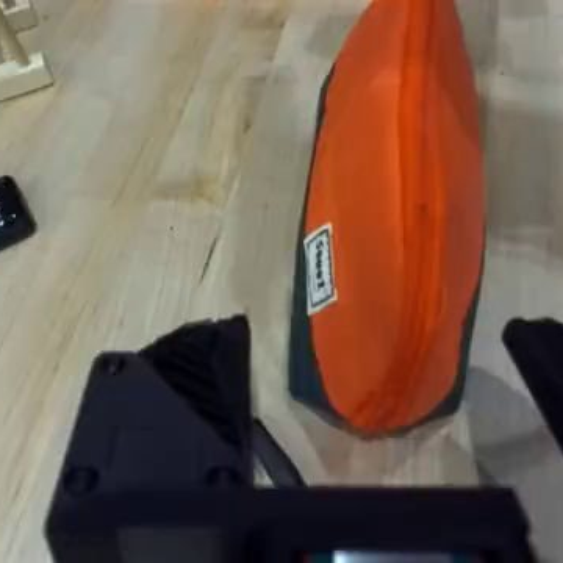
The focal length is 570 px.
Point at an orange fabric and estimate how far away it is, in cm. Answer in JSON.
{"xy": [398, 164], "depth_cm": 21.7}
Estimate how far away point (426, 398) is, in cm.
21.8
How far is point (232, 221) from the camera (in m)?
0.318
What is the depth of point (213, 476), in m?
0.111
